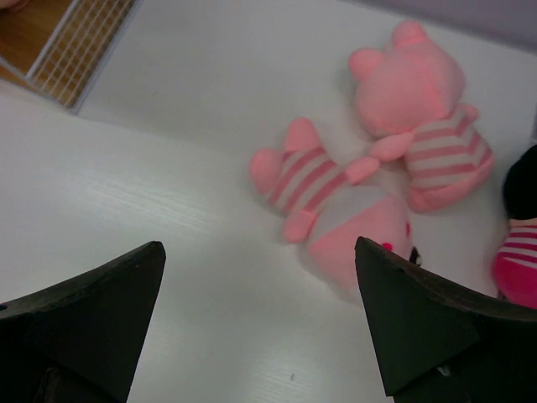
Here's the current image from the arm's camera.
**right or left: to end up in the horizontal centre of the frame, which way does the pink plush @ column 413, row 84 move?
A. right B. left**
B

**As seen in the frame, should the pink animal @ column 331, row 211 be carried up or down to reach the pink plush?
A. down B. up**
B

**Sideways direction to move the gripper away from the pink animal?
A. right B. left**
B

